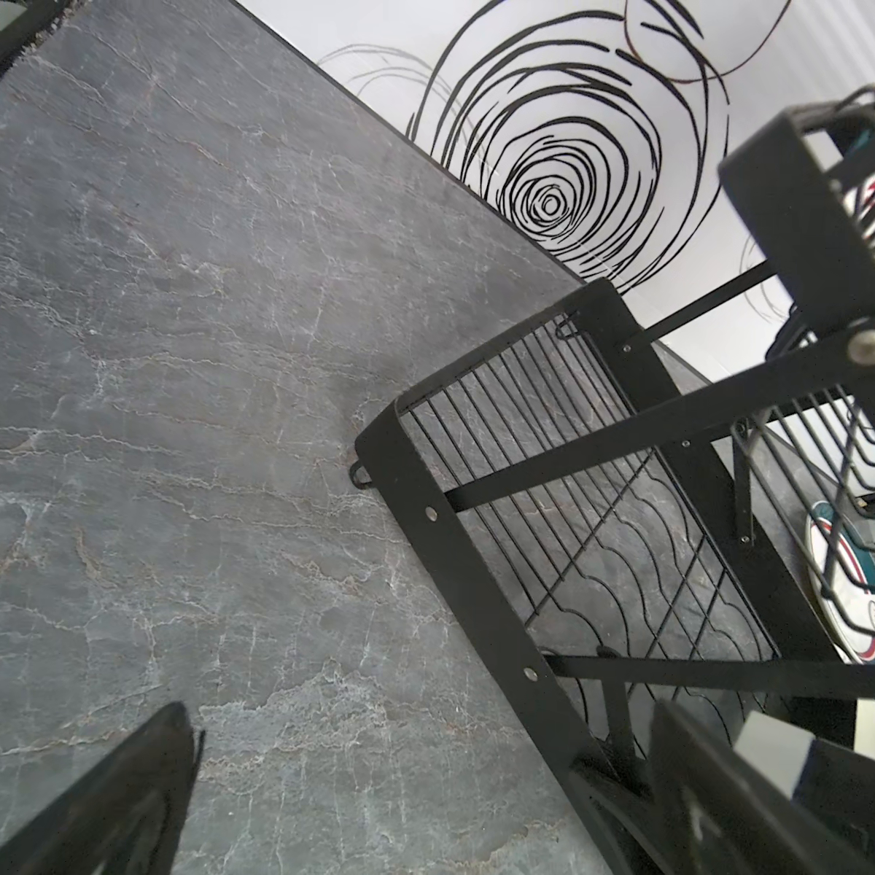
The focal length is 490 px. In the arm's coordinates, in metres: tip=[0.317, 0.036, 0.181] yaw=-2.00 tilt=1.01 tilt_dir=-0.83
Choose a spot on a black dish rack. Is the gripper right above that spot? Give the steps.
Black dish rack: at (548, 414)
Going straight down, the gripper lands at: (223, 704)
Gap right in the image ≈ 0.233 m
Gap up in the image ≈ 0.201 m
Image right, in the arm's axes = (cos(yaw), sin(yaw)) = (cos(-2.00), sin(-2.00)) = (-0.416, -0.909)
Image up, in the arm's axes = (-sin(yaw), cos(yaw)) = (0.909, -0.416)
Move = gap right · image right + gap up · image up = 0.233 · (-0.416, -0.909) + 0.201 · (0.909, -0.416) = (0.086, -0.295) m
Target = tip + move = (0.317, 0.036) + (0.086, -0.295) = (0.403, -0.259) m
Distance to move = √(0.086² + (-0.295)²) = 0.307 m
Lined up (within 0.02 m)? 0.307 ≥ 0.02, so no
